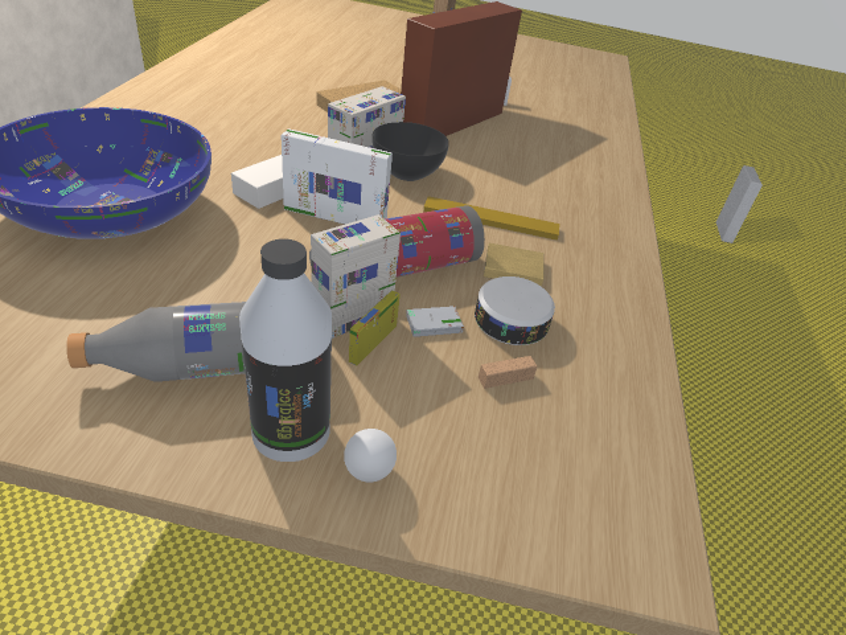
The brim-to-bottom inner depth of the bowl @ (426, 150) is 4.9 cm.
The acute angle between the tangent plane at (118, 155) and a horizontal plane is 40°.
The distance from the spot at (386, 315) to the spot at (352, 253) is 7.8 cm.
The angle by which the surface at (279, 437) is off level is 90°.
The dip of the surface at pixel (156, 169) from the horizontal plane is 35°.
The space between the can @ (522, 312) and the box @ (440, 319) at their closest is 1.9 cm.
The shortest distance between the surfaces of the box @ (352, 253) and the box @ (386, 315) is 1.0 cm.
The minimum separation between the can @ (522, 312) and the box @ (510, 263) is 3.2 cm.
